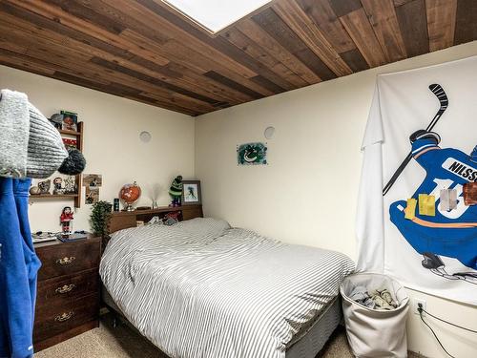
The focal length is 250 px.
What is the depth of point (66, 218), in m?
2.371
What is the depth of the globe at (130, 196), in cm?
275.4
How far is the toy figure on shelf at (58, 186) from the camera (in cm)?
234.0
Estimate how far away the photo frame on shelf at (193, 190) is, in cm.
342.2
